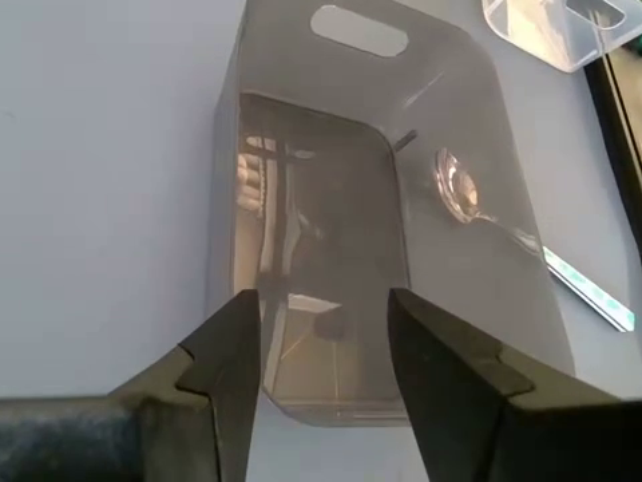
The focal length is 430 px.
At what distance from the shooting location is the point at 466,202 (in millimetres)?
256

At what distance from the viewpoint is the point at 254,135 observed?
25.3 centimetres

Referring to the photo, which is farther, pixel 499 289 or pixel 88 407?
pixel 499 289

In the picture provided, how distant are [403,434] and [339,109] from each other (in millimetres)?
194

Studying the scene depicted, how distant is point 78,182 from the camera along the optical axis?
195 millimetres

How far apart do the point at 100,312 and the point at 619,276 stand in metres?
0.386

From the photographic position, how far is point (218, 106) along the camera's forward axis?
0.244 m

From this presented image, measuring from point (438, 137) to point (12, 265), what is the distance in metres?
0.234

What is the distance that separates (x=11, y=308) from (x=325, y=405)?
14.7 centimetres

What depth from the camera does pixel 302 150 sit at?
266 millimetres

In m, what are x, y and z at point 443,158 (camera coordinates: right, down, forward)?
(0.072, -0.049, 0.269)

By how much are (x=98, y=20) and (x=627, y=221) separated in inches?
17.52

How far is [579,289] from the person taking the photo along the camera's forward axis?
341 millimetres

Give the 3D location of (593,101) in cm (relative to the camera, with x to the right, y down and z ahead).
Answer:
(27.3, -14.1, 46.8)

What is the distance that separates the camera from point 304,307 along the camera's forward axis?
9.02 inches

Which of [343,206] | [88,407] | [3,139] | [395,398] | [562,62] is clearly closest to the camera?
[88,407]

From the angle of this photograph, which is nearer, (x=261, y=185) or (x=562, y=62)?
(x=261, y=185)

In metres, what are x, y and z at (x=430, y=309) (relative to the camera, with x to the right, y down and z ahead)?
(0.023, 0.015, 0.095)

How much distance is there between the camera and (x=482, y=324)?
23.9 centimetres

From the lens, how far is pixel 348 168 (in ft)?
0.913

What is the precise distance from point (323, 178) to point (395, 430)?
5.68 inches

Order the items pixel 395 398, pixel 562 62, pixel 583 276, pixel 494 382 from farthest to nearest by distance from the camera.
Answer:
1. pixel 562 62
2. pixel 583 276
3. pixel 395 398
4. pixel 494 382

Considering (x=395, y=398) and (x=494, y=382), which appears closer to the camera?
(x=494, y=382)
